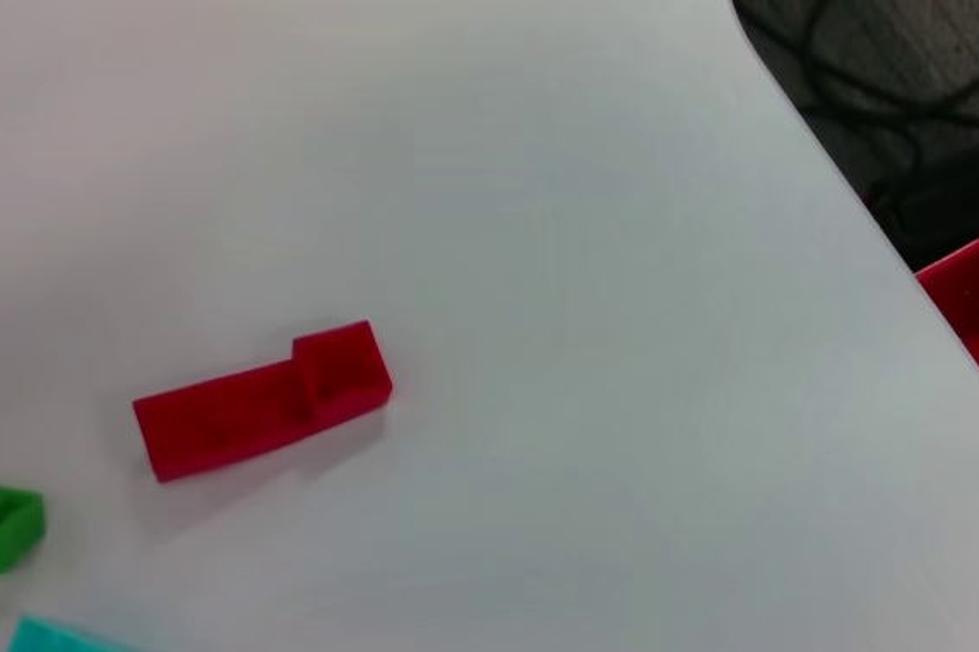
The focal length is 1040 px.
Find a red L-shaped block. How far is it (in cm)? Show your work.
Pixel: (257, 403)
Endpoints: (146, 448), (383, 357)
Apparent size = √((383 − 146)² + (448 − 357)²) = 254 px
Real size ≈ 4.9 cm
Depth = focal length × real size / apparent size = 1040 × 4.9 / 254 = 20.1 cm
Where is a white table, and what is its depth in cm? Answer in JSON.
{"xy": [627, 343], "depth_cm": 21.3}
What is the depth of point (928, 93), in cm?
127.1
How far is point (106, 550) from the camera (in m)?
0.213
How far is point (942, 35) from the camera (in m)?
1.283
